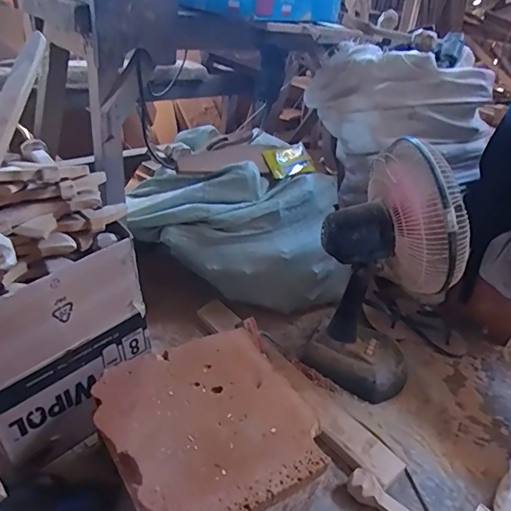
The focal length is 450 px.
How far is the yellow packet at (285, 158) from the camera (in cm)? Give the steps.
Edges: (267, 166), (310, 157)
Real size ≈ 12.3 cm
Size in pixels = sqrt((310 - 267)^2 + (166 - 157)^2) = 44 px
Distance = focal length * real size / size in pixels = 450 * 12.3 / 44 = 125.8 cm
